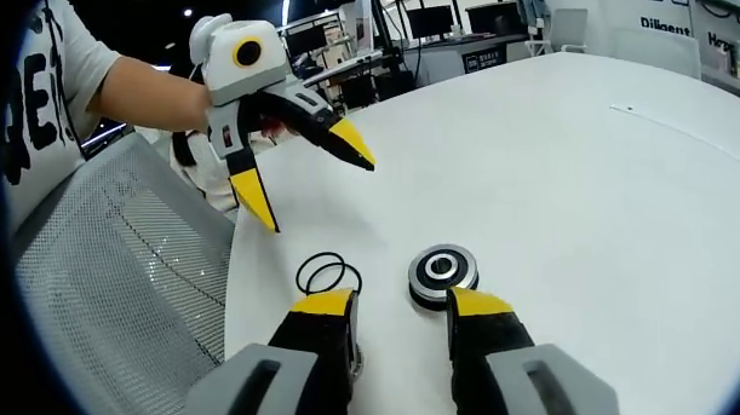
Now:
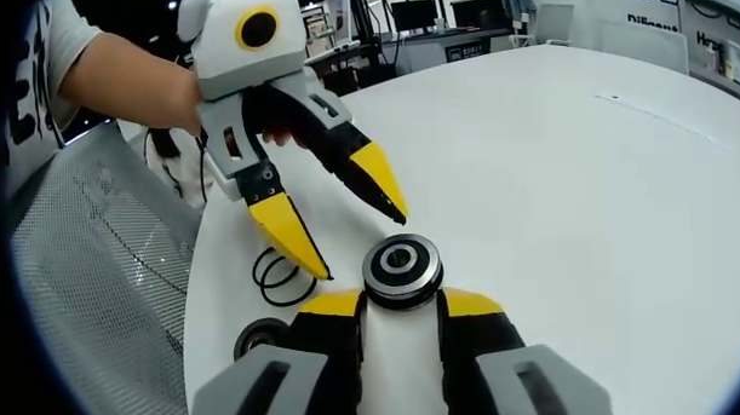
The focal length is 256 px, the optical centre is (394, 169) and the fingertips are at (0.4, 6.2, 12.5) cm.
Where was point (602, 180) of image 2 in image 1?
[614, 193]
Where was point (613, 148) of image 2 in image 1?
[625, 161]
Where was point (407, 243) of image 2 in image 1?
[447, 253]
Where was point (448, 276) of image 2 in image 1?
[481, 281]
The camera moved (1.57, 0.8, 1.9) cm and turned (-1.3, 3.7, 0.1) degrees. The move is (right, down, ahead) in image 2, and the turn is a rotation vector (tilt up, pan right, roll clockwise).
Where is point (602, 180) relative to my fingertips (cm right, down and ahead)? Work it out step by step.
Same point in image 1: (614, 193)
Lens distortion: too large to triangulate
Estimated depth ≈ 15.7 cm
Right of the camera ≈ 16.9 cm
Down from the camera ≈ 0.9 cm
Offset = (right, down, depth) - fingertips = (16.9, 0.9, 15.7) - (0.4, 6.2, 12.5) = (16.5, -5.3, 3.2) cm
If I closed now, would that point be between the fingertips? no
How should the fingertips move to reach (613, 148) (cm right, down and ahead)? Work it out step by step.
Same point in image 1: (625, 161)
Lens distortion: too large to triangulate
Estimated depth ≈ 18.7 cm
Right of the camera ≈ 22.0 cm
Down from the camera ≈ -2.2 cm
Offset = (right, down, depth) - fingertips = (22.0, -2.2, 18.7) - (0.4, 6.2, 12.5) = (21.6, -8.4, 6.2) cm
If I closed now, would that point be between the fingertips? no
